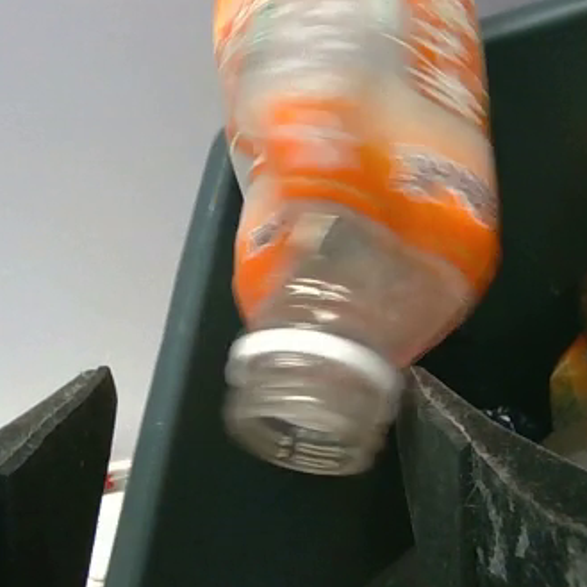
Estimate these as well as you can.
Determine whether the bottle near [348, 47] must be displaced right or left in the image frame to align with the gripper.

left

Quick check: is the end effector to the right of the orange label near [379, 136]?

no

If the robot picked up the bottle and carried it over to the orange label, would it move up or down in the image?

down

